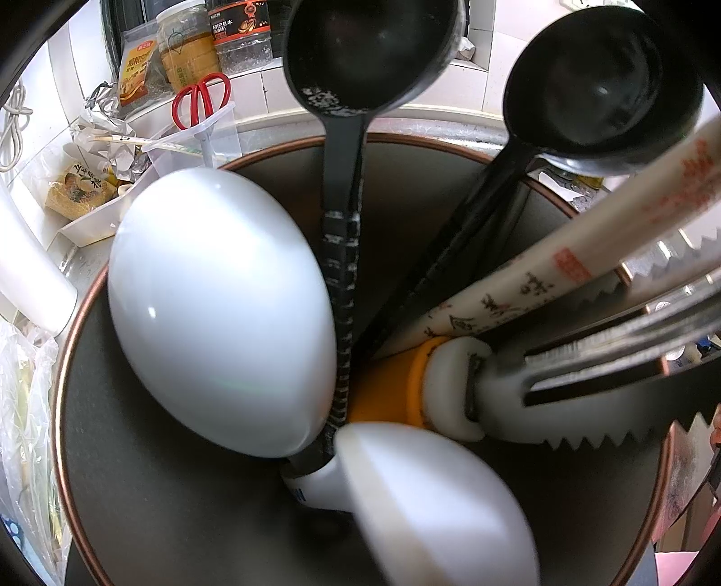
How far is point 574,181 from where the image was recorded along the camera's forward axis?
0.298 metres

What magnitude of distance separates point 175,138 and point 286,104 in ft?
0.510

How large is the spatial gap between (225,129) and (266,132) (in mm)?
70

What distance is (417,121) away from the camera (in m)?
0.307

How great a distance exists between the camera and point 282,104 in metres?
0.281

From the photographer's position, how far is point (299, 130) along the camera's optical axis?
30.7cm

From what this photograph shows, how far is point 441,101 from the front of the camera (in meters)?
0.289

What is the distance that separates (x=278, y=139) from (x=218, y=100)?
4.11 inches

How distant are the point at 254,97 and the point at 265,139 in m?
0.065

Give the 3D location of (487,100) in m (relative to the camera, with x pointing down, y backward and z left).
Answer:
(-0.297, -0.279, -0.184)

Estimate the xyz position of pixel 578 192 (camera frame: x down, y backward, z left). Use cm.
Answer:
(-16.9, -28.2, -32.1)

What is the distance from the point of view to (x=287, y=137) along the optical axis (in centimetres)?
31.3

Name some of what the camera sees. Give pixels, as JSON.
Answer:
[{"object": "fork", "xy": [631, 334]}]

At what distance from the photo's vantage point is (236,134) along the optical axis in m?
0.278

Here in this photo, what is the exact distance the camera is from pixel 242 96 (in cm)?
26.0

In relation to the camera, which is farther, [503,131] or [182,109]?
[503,131]
